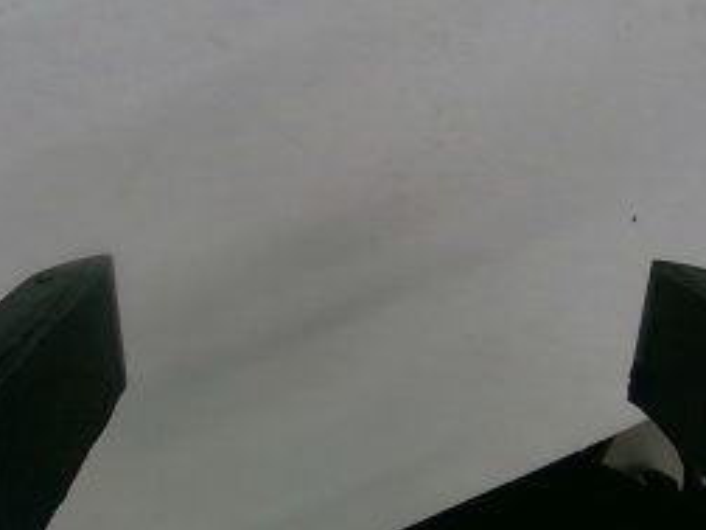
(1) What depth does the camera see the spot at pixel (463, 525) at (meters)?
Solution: approx. 0.177 metres
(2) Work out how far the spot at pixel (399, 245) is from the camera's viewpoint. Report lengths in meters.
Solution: approx. 0.164 metres
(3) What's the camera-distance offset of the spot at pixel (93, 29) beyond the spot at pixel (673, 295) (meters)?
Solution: approx. 0.060 metres
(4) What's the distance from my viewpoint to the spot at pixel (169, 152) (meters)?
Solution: approx. 0.153 metres
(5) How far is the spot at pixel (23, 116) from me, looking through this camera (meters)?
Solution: approx. 0.148 metres
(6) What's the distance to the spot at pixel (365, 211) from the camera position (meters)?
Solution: approx. 0.161 metres
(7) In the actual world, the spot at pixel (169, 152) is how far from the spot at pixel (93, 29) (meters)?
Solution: approx. 0.036 metres
